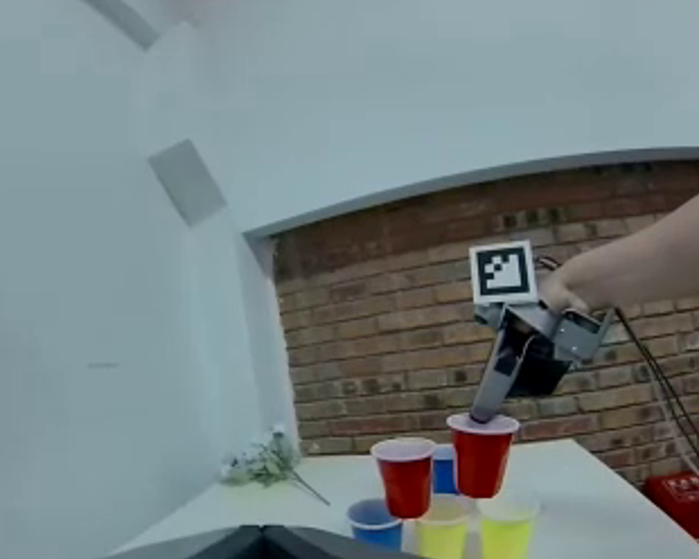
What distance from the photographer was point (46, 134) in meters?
0.532

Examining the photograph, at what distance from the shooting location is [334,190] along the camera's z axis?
3.150 ft

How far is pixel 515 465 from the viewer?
23.88 inches

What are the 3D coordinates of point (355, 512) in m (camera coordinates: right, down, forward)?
(0.020, 0.280, 0.358)

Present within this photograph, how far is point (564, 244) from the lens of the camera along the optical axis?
0.982 metres

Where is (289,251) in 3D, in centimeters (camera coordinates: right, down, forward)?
(-19.1, -9.6, 112.1)

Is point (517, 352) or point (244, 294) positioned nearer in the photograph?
point (517, 352)

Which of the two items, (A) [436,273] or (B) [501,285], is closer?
(B) [501,285]

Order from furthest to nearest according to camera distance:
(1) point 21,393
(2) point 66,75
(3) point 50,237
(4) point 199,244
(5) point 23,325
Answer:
1. (4) point 199,244
2. (2) point 66,75
3. (3) point 50,237
4. (5) point 23,325
5. (1) point 21,393

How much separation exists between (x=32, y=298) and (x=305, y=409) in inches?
32.40

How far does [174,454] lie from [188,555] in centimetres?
75.5

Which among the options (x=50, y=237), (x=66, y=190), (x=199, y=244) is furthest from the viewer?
(x=199, y=244)

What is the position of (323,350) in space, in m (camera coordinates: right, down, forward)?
(-0.076, 0.218, 1.044)

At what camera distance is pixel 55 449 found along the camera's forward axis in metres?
0.369

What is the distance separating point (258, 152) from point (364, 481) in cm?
93.4

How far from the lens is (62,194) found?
544 mm

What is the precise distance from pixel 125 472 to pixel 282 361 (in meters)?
0.605

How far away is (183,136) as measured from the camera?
84.7 cm

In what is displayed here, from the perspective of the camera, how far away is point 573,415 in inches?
34.91

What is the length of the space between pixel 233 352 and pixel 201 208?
0.441m

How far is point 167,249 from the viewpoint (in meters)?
0.850

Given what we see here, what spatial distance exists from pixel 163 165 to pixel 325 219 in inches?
20.26

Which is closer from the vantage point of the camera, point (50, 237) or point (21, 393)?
point (21, 393)
